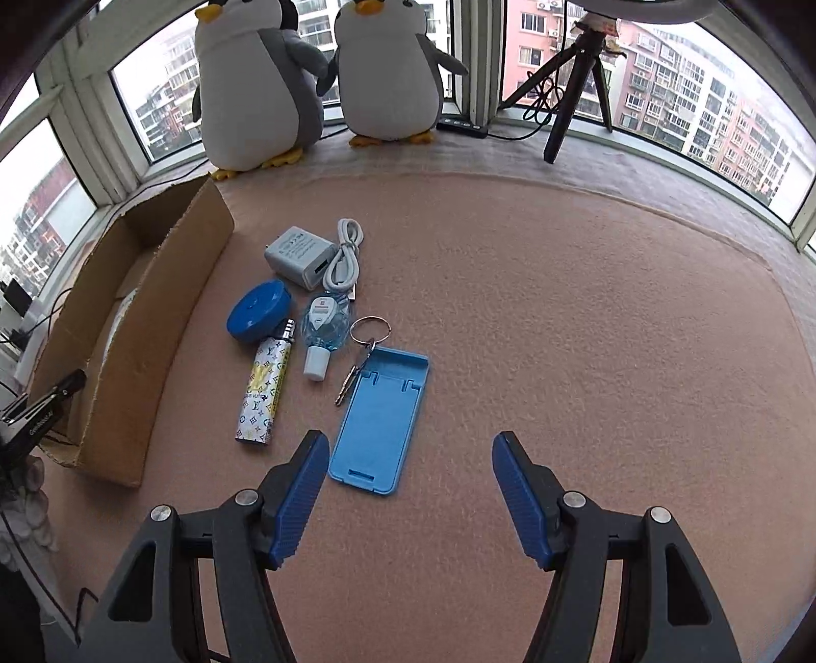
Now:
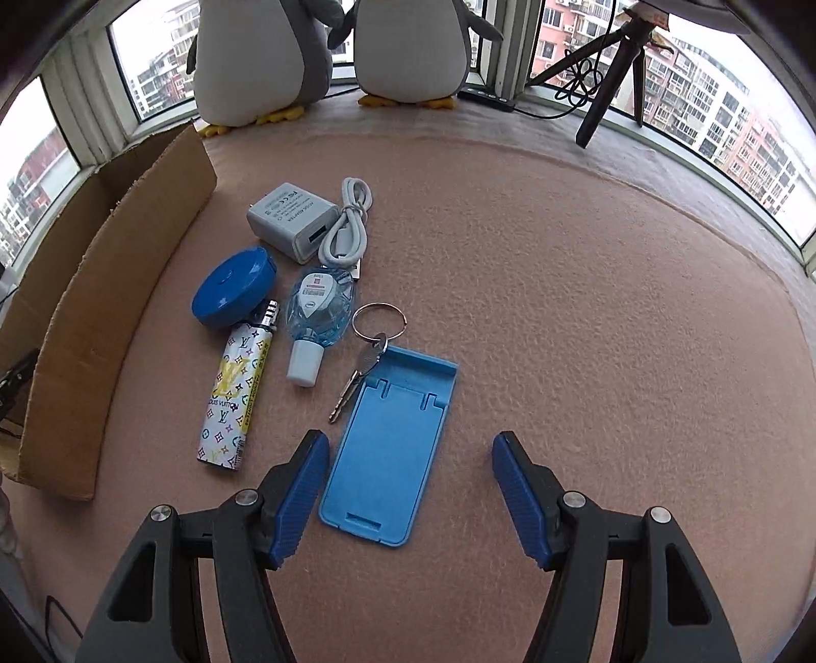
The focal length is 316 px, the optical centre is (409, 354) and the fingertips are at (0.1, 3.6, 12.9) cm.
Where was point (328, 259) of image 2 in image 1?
[330, 286]
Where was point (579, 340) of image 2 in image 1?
[532, 332]
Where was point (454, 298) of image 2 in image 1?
[427, 308]
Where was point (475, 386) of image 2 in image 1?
[444, 373]
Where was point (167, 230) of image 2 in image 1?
[197, 267]
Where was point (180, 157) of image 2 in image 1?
[204, 208]
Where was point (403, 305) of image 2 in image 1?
[389, 317]
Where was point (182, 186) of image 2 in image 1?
[207, 232]
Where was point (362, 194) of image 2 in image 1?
[355, 231]
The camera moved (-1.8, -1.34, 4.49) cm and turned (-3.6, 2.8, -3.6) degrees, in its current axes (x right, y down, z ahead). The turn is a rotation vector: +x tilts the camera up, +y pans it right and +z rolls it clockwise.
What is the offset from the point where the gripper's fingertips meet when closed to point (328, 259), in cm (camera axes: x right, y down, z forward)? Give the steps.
In image 1: (330, 286)
Lens distortion: small
Corrected for the turn = (330, 286) rotated by (3.6, -2.8, 3.6) degrees = (317, 258)
Disparity in x = 317 − 328 = -11 px
Pixels from centre = 317 − 409 = -92 px
Depth = (focal length × move right − pixels from centre × move ahead) / disparity = (316 × (-1.8) − (-92) × 4.49) / (-11) = (-568.8 − (-413.08)) / (-11) = -155.72 / (-11) = 14.2 cm
Right of the camera ≈ -3.8 cm
Down from the camera ≈ -4.5 cm
From the fingertips = (right, down, depth) − fingertips = (-3.8, -4.5, 14.2) − (0.1, 3.6, 12.9) = (-3.9, -8.1, 1.3) cm
Would closing now pinch that exact spot? no
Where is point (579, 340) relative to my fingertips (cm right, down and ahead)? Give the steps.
In image 1: (532, 332)
Lens distortion: too large to triangulate
Depth by eye ≈ 14.4 cm
Right of the camera ≈ 8.6 cm
Down from the camera ≈ -0.7 cm
From the fingertips = (right, down, depth) − fingertips = (8.6, -0.7, 14.4) − (0.1, 3.6, 12.9) = (8.5, -4.3, 1.5) cm
Would closing now pinch that exact spot? no
